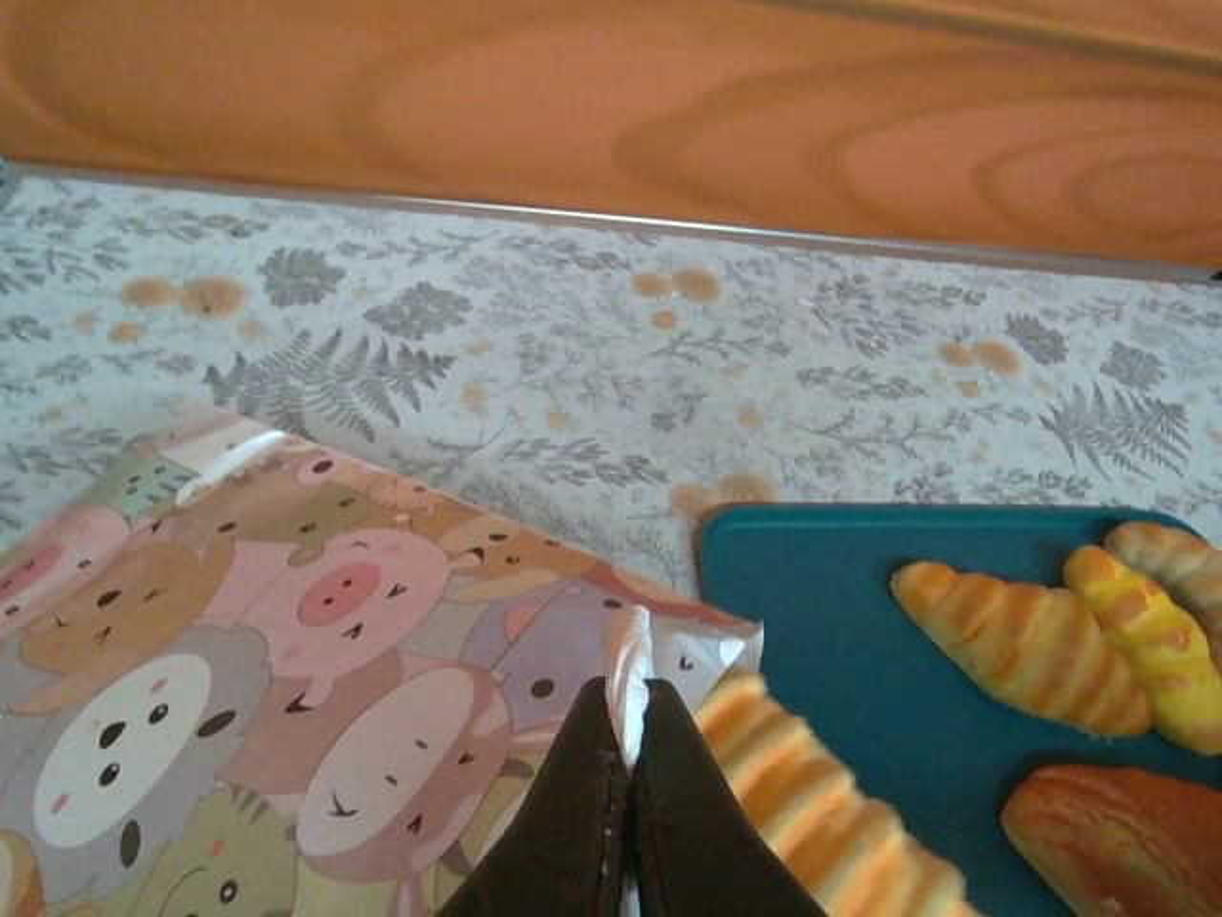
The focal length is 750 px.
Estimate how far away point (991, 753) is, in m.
0.41
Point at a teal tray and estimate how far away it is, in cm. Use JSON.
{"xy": [927, 744], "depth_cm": 40.5}
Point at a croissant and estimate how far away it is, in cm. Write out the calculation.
Location: (1028, 640)
Opposite edges: (1003, 702), (1043, 586)
Apparent span = √((1043 − 1003)² + (702 − 586)²) = 123 px
Real span ≈ 6.9 cm
Distance = focal length × real span ÷ apparent span = 750 × 6.9 ÷ 123 = 42.1 cm
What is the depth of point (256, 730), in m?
0.20
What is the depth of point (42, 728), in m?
0.22
